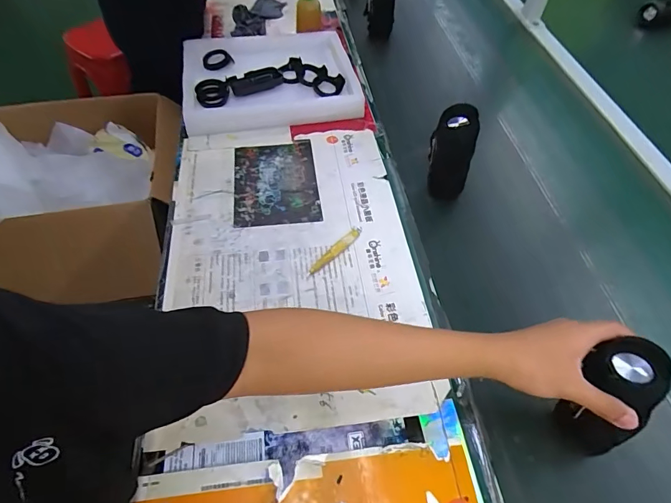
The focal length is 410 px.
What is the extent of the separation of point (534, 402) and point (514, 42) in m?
1.189

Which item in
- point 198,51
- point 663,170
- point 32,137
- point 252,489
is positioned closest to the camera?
point 252,489

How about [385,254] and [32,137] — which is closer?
[385,254]

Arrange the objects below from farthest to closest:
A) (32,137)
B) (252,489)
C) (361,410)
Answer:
(32,137)
(361,410)
(252,489)

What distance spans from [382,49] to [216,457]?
3.352 feet

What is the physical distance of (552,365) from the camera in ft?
1.298

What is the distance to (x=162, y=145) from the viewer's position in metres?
1.006

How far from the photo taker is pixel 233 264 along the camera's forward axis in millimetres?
624

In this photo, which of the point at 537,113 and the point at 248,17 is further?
the point at 537,113

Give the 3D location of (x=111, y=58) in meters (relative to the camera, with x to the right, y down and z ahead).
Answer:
(-0.847, -0.731, 1.553)

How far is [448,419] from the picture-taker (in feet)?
1.621

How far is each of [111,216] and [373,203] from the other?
0.487m

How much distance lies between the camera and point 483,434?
0.488 meters

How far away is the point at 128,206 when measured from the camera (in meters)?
0.766

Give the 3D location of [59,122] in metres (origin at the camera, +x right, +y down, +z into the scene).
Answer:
(-0.675, -0.315, 1.005)

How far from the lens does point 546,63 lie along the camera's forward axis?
1235mm

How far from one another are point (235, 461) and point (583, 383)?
37.1cm

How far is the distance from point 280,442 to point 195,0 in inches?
61.54

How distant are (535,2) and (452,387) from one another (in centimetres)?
117.6

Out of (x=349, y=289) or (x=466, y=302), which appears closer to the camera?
(x=349, y=289)

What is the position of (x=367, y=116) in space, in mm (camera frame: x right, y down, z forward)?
(65, -275, 834)

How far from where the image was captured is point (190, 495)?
17.15 inches

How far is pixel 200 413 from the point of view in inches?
19.24
